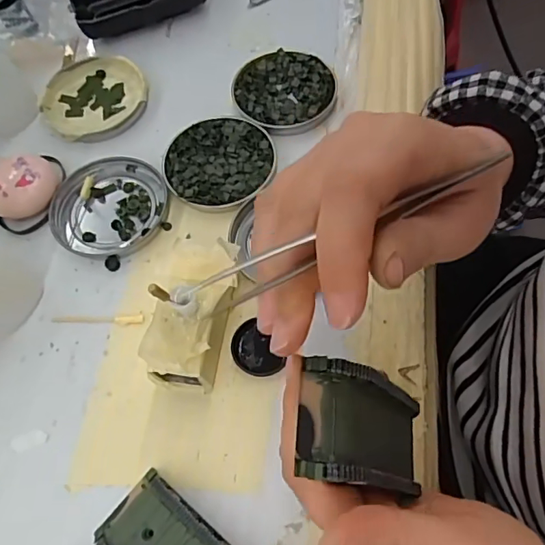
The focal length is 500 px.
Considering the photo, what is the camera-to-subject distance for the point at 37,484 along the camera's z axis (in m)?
0.287

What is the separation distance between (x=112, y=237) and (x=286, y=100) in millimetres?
167

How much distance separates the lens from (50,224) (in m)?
0.354

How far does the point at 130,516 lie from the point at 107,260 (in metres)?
0.157

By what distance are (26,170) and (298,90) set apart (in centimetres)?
20.4

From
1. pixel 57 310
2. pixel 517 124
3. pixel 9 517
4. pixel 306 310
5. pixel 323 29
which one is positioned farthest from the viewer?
pixel 323 29

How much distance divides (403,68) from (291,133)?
10.8 centimetres

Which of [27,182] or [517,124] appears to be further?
[27,182]

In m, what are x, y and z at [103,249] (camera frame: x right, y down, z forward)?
(-0.112, -0.015, 0.346)

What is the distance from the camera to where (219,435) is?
0.937 ft

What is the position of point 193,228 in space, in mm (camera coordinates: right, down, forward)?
(-53, -30, 349)

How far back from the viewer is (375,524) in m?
0.162

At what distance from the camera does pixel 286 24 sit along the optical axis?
43.3cm

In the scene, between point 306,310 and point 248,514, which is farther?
point 248,514

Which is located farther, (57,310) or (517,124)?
(57,310)

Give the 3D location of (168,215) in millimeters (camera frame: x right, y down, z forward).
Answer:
(-70, -39, 354)

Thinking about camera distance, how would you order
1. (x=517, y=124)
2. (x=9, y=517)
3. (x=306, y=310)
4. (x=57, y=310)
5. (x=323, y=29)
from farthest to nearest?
(x=323, y=29)
(x=57, y=310)
(x=9, y=517)
(x=517, y=124)
(x=306, y=310)

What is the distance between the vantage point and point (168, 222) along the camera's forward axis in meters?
0.353

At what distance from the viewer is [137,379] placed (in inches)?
11.90

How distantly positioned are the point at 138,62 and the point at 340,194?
0.340 metres

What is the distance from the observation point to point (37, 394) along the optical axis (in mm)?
308

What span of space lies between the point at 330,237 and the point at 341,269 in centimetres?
1.0

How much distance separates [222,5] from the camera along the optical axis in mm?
445
